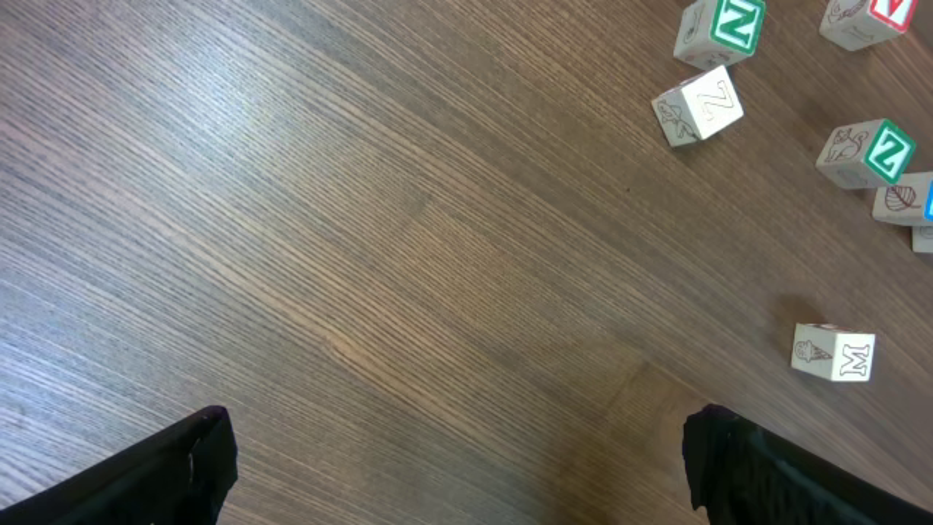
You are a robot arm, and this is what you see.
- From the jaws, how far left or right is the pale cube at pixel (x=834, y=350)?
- Something like 22.3 centimeters right.
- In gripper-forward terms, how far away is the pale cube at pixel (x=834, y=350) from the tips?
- About 16.2 centimeters along the axis.
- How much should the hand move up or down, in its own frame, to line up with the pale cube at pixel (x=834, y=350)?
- It's 10.0 centimeters down.
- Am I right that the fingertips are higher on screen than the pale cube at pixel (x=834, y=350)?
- No.
